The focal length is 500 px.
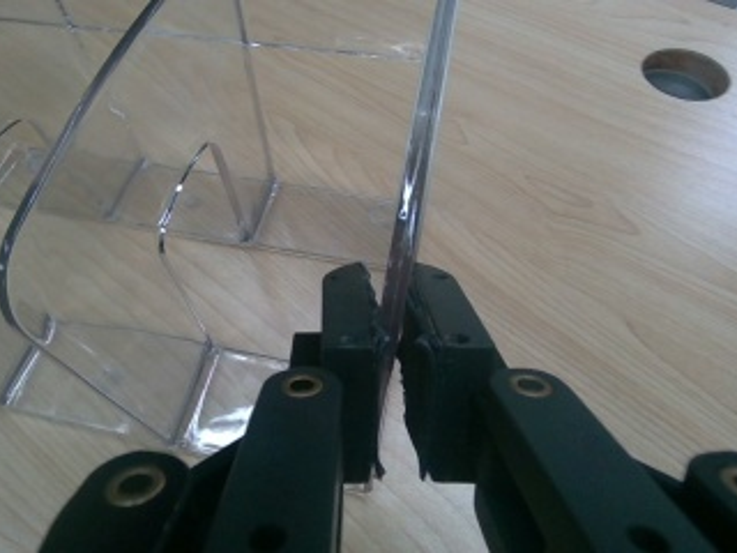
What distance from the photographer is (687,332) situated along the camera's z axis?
226 mm

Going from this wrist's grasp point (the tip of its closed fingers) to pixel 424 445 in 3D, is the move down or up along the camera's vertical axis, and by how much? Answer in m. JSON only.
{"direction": "down", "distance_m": 0.020}

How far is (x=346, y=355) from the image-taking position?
2.99 inches

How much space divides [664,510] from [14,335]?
0.849 ft

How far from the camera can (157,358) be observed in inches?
8.55

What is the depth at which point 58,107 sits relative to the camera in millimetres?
300

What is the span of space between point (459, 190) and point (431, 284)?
183 millimetres

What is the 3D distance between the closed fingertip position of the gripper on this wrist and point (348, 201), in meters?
0.158

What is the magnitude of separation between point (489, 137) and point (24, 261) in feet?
0.845

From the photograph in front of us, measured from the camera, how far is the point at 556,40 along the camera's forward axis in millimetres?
336

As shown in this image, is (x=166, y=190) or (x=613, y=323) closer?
(x=613, y=323)

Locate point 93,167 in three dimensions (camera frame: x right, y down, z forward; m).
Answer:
(-0.157, -0.062, 0.275)

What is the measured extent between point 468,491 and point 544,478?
14.9 cm

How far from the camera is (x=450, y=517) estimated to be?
186 millimetres

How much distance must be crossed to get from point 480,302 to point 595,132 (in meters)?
0.135

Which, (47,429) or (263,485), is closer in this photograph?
(263,485)

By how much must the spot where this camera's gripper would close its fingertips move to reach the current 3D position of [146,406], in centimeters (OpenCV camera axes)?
(-9.6, 4.9, 9.3)

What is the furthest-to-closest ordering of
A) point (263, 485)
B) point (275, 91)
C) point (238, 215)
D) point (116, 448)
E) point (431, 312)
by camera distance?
point (275, 91)
point (238, 215)
point (116, 448)
point (431, 312)
point (263, 485)

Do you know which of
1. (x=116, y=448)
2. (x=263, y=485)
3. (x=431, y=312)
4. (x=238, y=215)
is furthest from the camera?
(x=238, y=215)

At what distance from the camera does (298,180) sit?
10.69 inches

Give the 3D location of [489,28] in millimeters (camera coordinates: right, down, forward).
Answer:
(81, -168, 343)

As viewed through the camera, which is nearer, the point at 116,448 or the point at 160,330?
the point at 116,448

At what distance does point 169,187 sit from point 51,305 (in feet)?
0.275

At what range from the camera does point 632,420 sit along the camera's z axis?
0.205m

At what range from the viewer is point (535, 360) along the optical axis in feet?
0.716

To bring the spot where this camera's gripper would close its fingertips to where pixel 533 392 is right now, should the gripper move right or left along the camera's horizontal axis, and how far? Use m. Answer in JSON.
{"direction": "right", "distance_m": 0.020}

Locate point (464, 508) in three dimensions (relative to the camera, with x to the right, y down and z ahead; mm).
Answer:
(35, 86, 187)
